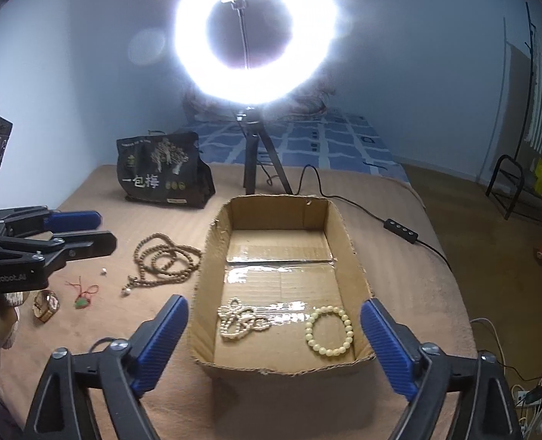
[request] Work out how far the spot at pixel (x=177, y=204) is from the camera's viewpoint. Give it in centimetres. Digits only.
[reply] 46.8
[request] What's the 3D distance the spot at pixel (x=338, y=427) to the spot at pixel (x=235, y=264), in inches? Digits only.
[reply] 10.0
